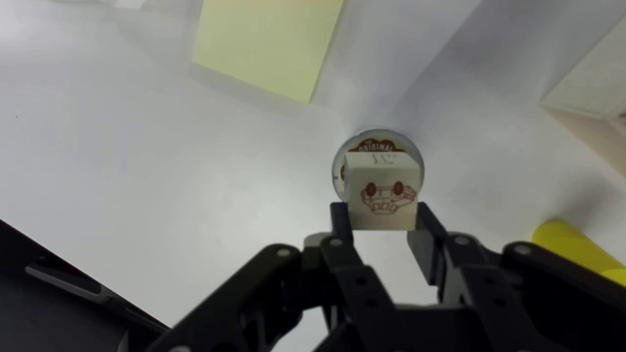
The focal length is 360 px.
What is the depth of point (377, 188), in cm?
15.1
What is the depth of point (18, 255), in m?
1.053
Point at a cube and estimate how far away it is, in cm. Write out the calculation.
Location: (383, 174)
Edge pixels: (382, 229), (383, 152)
Apparent size = √((383 - 382)² + (229 - 152)²) = 77 px
Real size ≈ 3.5 cm
Distance = focal length × real size / apparent size = 360 × 3.5 / 77 = 16.4 cm
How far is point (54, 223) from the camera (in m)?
0.279
